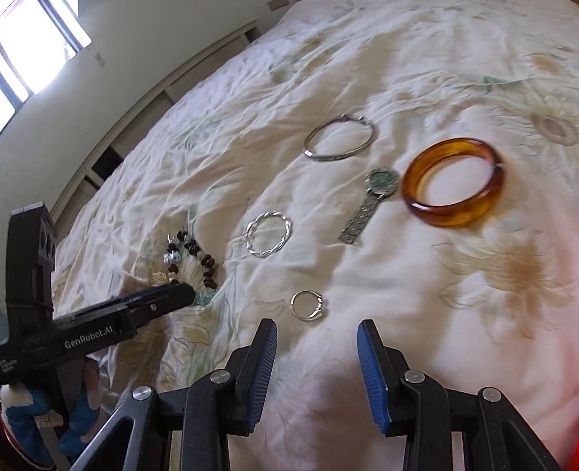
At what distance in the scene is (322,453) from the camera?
9.7cm

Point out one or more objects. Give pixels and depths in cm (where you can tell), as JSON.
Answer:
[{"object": "amber bangle", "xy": [452, 181]}, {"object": "floral bedspread", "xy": [396, 73], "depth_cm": 26.5}, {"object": "small silver ring", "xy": [306, 305]}]

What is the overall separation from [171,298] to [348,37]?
598 millimetres

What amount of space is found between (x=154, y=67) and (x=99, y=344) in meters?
1.632

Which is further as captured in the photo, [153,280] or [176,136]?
[176,136]

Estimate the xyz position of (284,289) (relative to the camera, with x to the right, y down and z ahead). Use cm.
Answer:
(-0.4, 3.5, 16.9)

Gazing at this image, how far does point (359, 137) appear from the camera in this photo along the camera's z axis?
22.3 cm

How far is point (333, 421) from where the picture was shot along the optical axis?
0.105 meters

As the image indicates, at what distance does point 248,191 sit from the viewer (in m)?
0.246

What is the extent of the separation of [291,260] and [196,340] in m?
0.093

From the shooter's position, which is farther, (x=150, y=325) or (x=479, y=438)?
(x=150, y=325)

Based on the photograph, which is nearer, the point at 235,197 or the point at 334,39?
the point at 235,197

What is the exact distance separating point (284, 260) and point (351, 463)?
13.4 centimetres

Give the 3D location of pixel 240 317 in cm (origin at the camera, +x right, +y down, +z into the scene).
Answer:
(-3.4, 5.5, 17.1)

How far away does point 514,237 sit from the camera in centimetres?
10.8

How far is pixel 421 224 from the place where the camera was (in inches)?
5.92

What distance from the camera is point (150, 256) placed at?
0.781 feet

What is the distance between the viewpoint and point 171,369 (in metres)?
0.171
